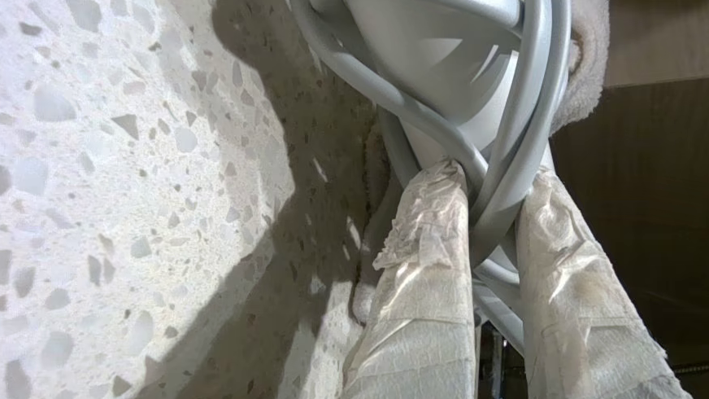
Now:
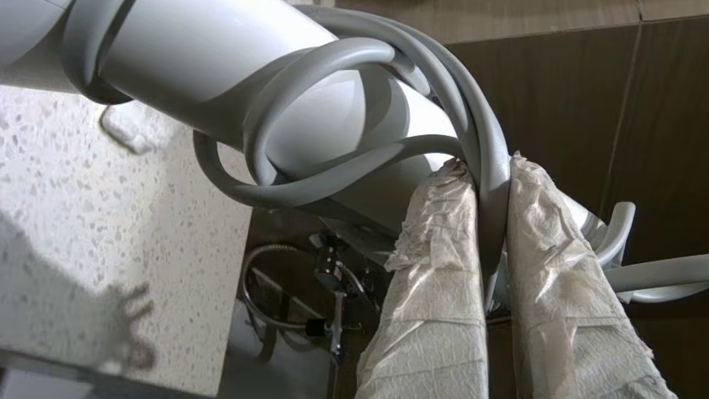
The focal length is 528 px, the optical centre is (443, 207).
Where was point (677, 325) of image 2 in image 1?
out of view
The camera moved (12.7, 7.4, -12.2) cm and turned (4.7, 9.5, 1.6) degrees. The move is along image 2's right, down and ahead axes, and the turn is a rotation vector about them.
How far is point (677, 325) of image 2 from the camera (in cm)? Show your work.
Same point in image 1: out of view, so can't triangulate
Depth: about 110.9 cm
